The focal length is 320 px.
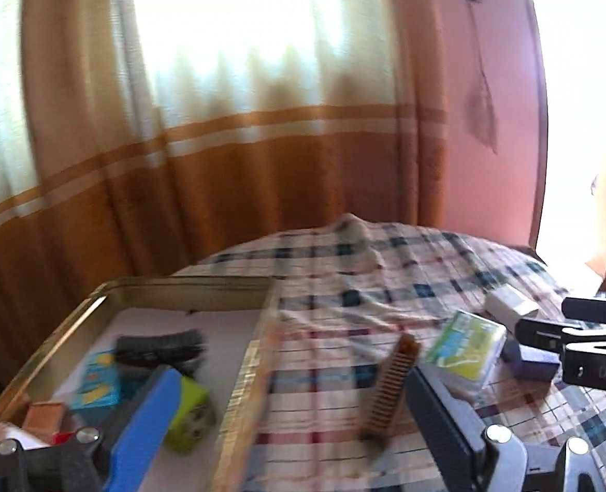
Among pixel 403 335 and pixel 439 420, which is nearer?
pixel 439 420

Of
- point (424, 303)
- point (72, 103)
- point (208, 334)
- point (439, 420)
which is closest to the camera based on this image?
point (439, 420)

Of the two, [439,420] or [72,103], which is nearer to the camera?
[439,420]

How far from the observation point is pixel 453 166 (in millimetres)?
817

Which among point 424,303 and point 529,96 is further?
point 529,96

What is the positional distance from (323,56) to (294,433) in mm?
687

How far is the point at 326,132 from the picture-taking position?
64.5 cm

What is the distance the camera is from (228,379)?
22.4cm

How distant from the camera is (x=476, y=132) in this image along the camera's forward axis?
0.78m

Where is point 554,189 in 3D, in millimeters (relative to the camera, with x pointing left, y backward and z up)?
(-935, -893, 244)

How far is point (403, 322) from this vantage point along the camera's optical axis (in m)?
0.28

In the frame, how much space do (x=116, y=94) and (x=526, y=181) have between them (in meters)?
1.21

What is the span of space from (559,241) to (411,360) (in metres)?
1.24

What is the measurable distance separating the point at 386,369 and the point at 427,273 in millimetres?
168

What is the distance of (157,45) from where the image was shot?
0.53 m

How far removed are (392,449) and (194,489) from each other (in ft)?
0.42

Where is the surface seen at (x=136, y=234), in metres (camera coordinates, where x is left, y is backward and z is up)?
(0.403, -0.697, 0.038)

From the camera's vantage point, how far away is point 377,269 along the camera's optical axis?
0.37 metres

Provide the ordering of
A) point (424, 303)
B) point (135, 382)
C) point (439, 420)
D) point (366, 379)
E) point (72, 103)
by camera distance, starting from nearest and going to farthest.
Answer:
point (439, 420), point (135, 382), point (366, 379), point (424, 303), point (72, 103)

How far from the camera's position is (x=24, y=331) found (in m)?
0.73

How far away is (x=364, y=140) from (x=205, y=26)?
1.453 feet

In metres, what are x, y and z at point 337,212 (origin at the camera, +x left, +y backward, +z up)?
(-0.080, -0.726, 0.077)

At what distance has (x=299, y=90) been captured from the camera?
61.6 centimetres
